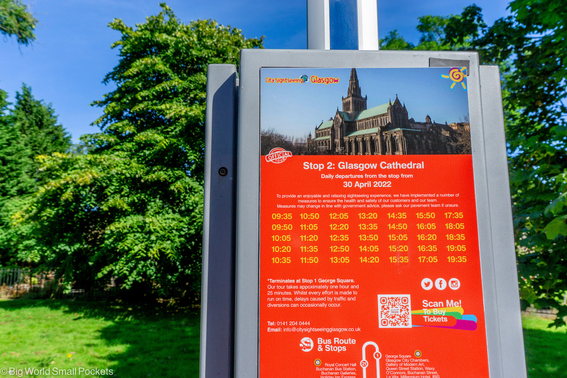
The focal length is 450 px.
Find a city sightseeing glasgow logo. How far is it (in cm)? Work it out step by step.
Pixel: (302, 80)
Edges: (264, 80), (338, 80)
Size in the image = 338 - 264 = 74 px
Real size ≈ 14.5 cm
Distance = focal length · real size / size in the image = 450 · 14.5 / 74 = 88.2 cm
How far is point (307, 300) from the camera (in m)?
0.819
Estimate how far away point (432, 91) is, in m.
0.878
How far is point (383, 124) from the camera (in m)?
0.859
